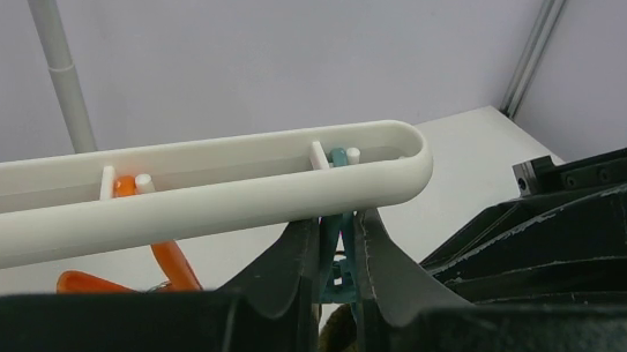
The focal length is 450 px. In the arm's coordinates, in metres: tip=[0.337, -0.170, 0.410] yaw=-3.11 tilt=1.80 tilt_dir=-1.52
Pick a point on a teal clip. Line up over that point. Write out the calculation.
Teal clip: at (338, 271)
Where the gripper would land: (337, 214)
Offset right in the image ≈ 0.001 m
Offset up in the image ≈ -0.023 m
Image right, in the arm's axes = (cos(yaw), sin(yaw)) = (cos(-3.11), sin(-3.11)) = (-1.000, -0.032)
Image up, in the arm's axes = (-sin(yaw), cos(yaw)) = (0.032, -1.000)
Move = offset right · image right + offset up · image up = 0.001 · (-1.000, -0.032) + (-0.023) · (0.032, -1.000) = (-0.002, 0.023) m
New position = tip + move = (0.337, -0.170) + (-0.002, 0.023) = (0.335, -0.147) m
Distance to move = √((-0.002)² + 0.023²) = 0.023 m
Lined up before the move (within 0.02 m)? 0.023 ≥ 0.02, so no
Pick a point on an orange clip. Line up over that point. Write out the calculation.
Orange clip: at (168, 266)
Where the gripper would land: (337, 214)
Offset right in the image ≈ -0.051 m
Offset up in the image ≈ -0.019 m
Image right, in the arm's axes = (cos(yaw), sin(yaw)) = (cos(-3.11), sin(-3.11)) = (-1.000, -0.032)
Image up, in the arm's axes = (-sin(yaw), cos(yaw)) = (0.032, -1.000)
Move = offset right · image right + offset up · image up = -0.051 · (-1.000, -0.032) + (-0.019) · (0.032, -1.000) = (0.050, 0.021) m
New position = tip + move = (0.337, -0.170) + (0.050, 0.021) = (0.387, -0.149) m
Distance to move = √(0.050² + 0.021²) = 0.054 m
Lined up before the move (within 0.02 m)? 0.054 ≥ 0.02, so no
